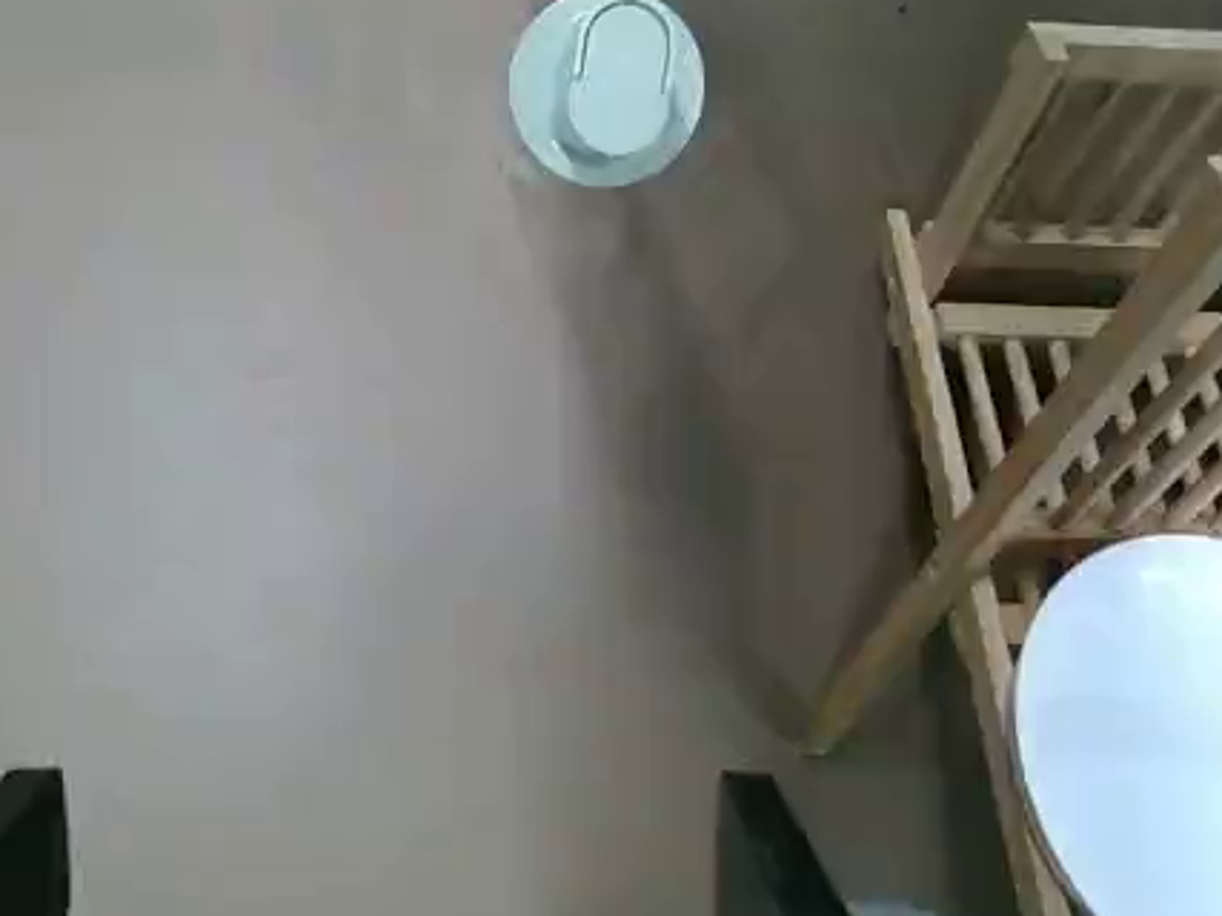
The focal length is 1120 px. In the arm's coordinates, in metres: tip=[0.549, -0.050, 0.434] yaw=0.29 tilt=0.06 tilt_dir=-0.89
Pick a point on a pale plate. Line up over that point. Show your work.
Pale plate: at (1197, 785)
Where the gripper would land: (436, 379)
Error right in the image: about 0.297 m
Error up in the image: about -0.138 m
Image right, in the arm's axes = (cos(yaw), sin(yaw)) = (cos(0.29), sin(0.29)) = (0.958, 0.286)
Image up, in the arm's axes = (-sin(yaw), cos(yaw)) = (-0.286, 0.958)
Move = error right * image right + error up * image up = 0.297 * (0.958, 0.286) + (-0.138) * (-0.286, 0.958) = (0.324, -0.047) m
Goal = tip + move = (0.549, -0.050) + (0.324, -0.047) = (0.873, -0.097) m
Length of the move = sqrt(0.324^2 + (-0.047)^2) = 0.327 m
Lined up already (within 0.02 m)? 0.327 >= 0.02, so no
